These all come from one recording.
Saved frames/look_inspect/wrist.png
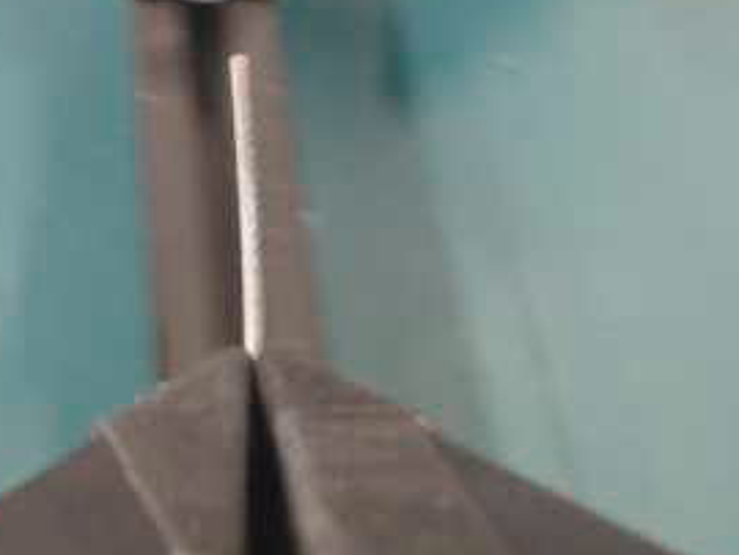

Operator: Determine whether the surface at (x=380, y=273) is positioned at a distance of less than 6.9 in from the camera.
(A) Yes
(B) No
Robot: B
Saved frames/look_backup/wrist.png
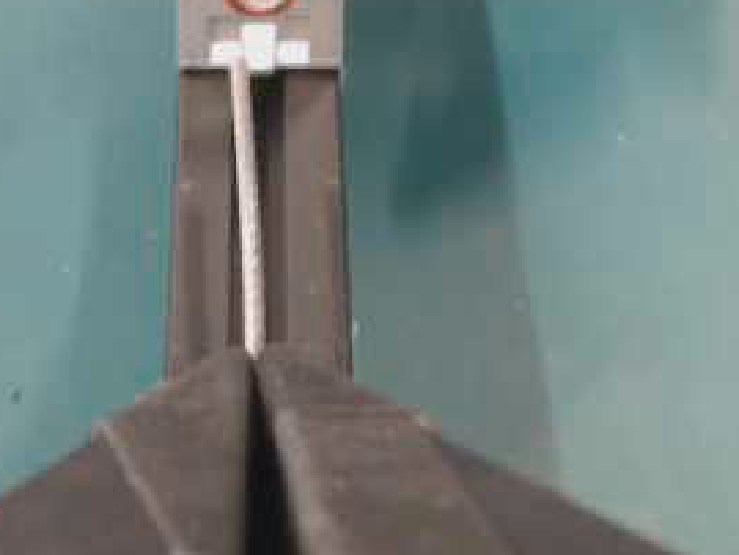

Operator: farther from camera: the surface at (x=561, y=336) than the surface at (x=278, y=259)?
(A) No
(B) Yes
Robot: B
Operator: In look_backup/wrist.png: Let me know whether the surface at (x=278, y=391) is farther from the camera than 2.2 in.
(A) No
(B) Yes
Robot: B
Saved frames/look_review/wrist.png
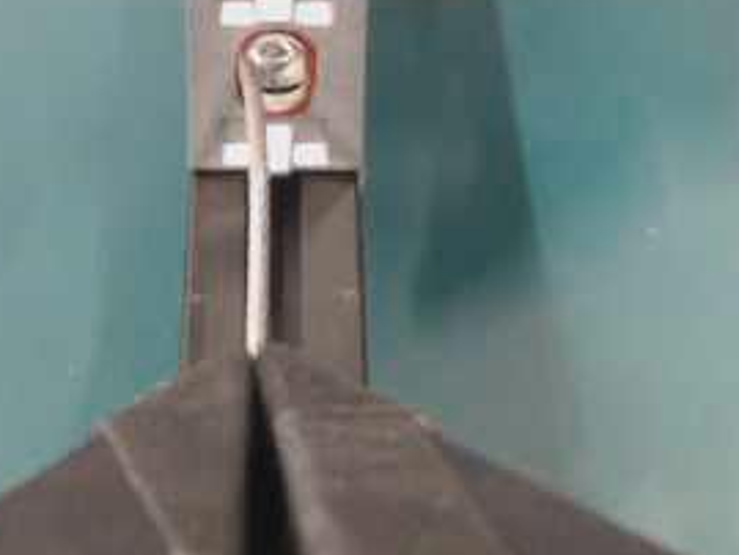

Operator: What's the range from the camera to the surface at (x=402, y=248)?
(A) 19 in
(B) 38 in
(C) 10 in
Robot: C
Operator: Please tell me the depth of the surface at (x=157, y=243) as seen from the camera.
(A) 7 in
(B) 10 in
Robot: B
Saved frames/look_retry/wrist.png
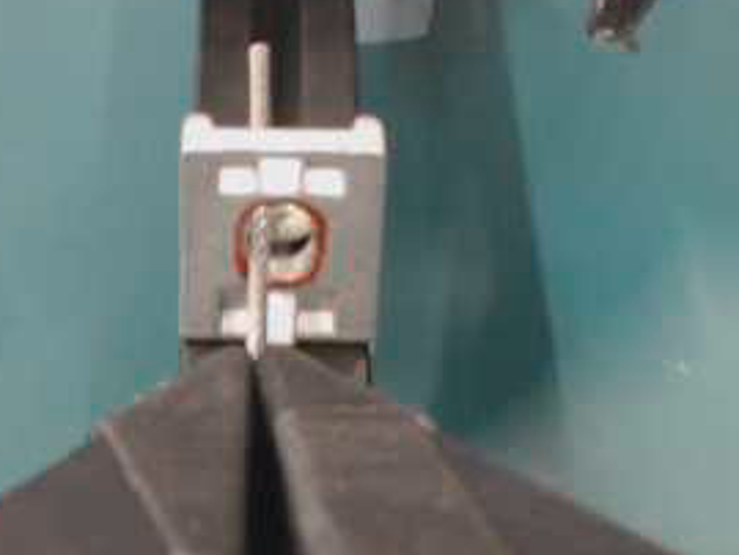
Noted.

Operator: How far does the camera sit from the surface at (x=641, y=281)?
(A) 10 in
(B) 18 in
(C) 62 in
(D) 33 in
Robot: A
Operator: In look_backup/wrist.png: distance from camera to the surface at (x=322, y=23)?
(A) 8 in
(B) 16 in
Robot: A
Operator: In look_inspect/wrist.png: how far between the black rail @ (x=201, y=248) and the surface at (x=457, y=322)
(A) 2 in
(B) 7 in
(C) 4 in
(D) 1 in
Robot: A
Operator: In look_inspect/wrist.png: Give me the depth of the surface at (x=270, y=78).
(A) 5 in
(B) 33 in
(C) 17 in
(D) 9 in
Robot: D
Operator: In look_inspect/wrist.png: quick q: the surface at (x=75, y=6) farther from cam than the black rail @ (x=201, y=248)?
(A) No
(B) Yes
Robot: B
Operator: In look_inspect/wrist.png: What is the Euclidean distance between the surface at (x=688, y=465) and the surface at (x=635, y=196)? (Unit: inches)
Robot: 2 in
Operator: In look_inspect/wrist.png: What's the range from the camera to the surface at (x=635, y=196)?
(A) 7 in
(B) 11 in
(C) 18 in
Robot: B
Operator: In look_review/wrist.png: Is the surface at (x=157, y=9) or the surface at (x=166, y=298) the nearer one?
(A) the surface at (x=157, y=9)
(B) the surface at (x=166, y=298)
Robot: B
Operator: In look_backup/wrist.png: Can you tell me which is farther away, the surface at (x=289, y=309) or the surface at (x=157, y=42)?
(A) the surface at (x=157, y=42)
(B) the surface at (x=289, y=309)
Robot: A
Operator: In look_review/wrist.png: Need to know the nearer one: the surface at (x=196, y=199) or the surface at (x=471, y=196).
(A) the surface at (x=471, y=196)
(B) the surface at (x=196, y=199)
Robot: B
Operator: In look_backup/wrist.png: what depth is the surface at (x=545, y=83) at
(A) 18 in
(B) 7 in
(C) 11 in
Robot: C
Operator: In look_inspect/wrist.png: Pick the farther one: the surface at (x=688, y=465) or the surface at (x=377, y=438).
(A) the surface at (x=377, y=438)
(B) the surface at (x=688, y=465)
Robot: B
